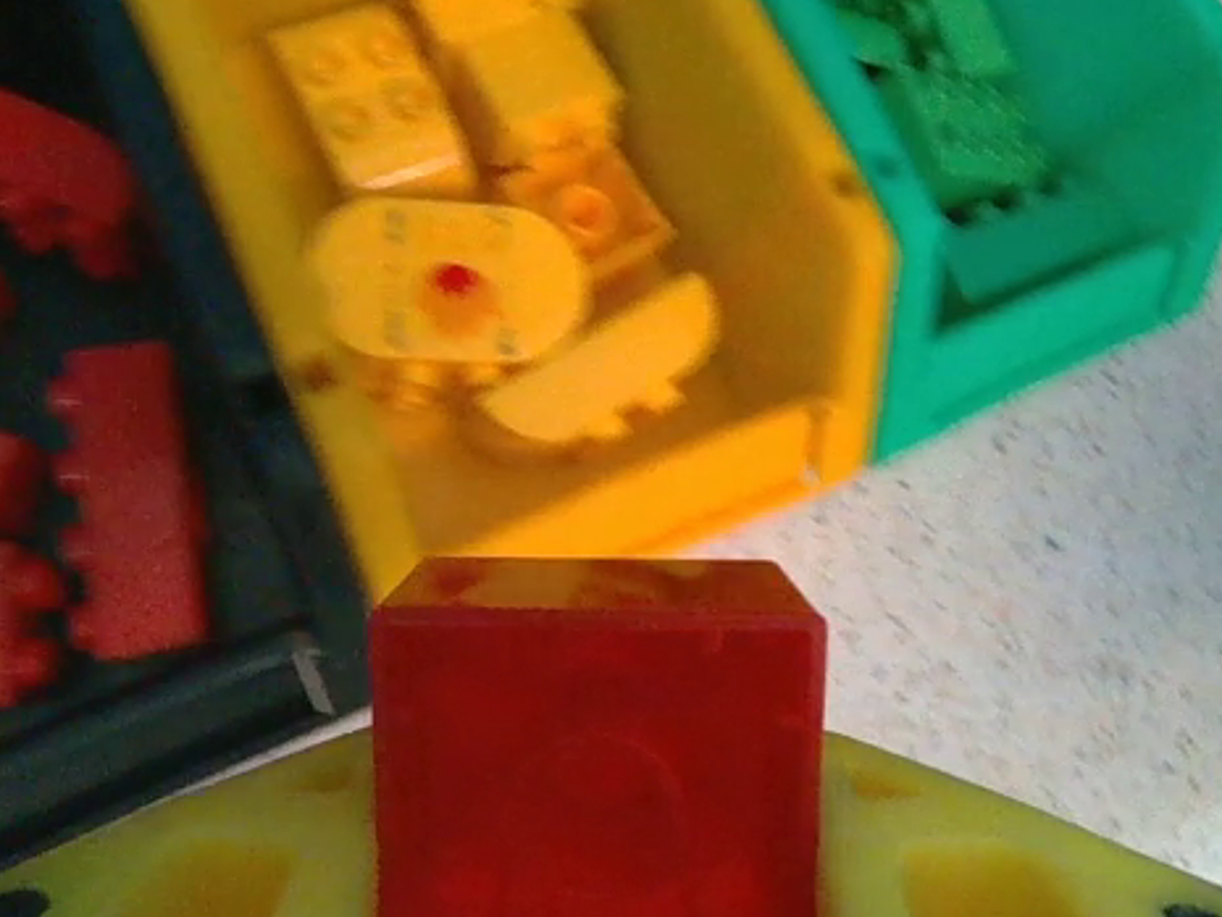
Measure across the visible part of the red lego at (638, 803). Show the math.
True span ≈ 2.8 cm
Edge pixels: (376, 799), (815, 806)
Span in the image = sqrt((815 - 376)^2 + (806 - 799)^2) = 439 px
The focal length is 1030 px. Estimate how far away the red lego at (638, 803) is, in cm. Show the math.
Depth = focal length * true span / span in the image = 1030 * 2.8 / 439 = 6.6 cm
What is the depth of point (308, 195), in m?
0.26
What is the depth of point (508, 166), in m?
0.26
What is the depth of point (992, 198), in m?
0.28
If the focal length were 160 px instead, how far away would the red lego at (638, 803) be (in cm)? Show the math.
Depth = focal length * true span / span in the image = 160 * 2.8 / 439 = 1.0 cm
